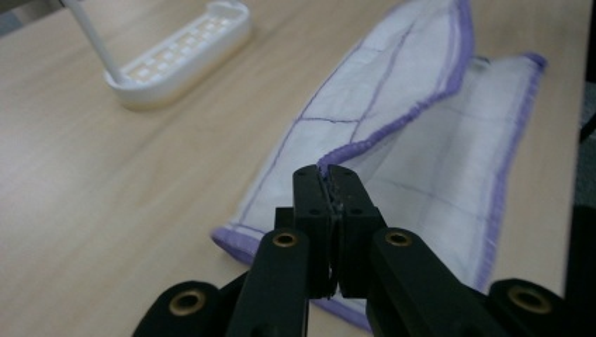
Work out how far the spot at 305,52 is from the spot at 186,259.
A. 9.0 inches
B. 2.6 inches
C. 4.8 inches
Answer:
A. 9.0 inches
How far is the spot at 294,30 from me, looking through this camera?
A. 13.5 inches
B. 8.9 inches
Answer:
A. 13.5 inches
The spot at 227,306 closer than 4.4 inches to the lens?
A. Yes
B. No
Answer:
A. Yes
